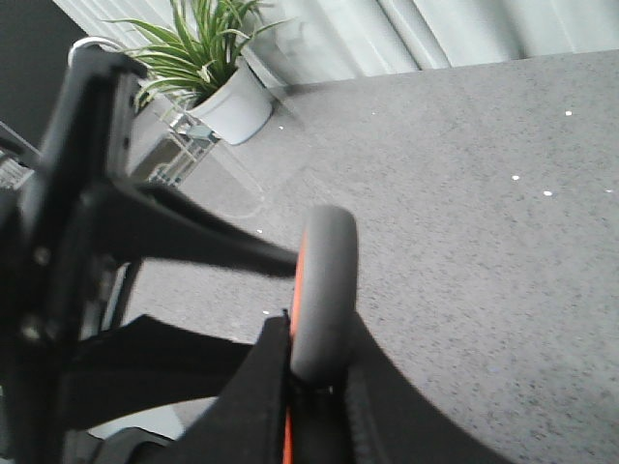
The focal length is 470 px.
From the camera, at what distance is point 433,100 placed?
0.709m

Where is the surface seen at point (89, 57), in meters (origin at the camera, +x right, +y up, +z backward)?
(-0.071, 0.052, -0.151)

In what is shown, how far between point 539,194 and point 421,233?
0.413ft

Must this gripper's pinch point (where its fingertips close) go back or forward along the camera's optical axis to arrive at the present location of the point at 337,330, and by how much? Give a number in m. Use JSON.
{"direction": "back", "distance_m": 0.034}

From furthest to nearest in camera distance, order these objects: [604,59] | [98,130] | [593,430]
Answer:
[604,59] > [593,430] > [98,130]

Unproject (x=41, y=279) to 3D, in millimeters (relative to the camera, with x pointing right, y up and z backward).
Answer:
(-85, -18, -149)

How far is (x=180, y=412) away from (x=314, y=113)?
2.063 ft

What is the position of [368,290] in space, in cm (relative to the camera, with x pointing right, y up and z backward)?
(6.1, -7.6, -52.5)

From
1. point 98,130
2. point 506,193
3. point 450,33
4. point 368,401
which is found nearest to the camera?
point 368,401

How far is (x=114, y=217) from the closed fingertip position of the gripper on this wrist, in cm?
8.3

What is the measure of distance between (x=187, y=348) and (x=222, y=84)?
0.980 m

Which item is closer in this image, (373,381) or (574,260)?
(373,381)

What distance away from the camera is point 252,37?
3.404ft

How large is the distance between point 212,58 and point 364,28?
0.371 metres

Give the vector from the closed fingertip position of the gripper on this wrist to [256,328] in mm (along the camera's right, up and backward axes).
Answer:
(-73, -105, -492)

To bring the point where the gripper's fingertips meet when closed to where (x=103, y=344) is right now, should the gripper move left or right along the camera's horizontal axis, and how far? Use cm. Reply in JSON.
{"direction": "left", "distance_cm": 7.2}

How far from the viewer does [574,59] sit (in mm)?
568

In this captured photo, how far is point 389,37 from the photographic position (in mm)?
795

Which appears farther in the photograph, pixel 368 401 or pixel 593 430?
pixel 593 430

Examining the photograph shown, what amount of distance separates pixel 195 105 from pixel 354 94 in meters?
0.426

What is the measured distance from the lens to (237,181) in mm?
987

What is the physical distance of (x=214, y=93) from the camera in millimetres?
1050

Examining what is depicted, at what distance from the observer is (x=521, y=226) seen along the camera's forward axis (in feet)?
1.484

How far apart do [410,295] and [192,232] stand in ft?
1.175

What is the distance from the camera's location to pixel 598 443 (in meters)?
0.303

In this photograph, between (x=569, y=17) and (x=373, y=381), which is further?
(x=569, y=17)

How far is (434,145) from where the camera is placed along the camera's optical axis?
0.631m
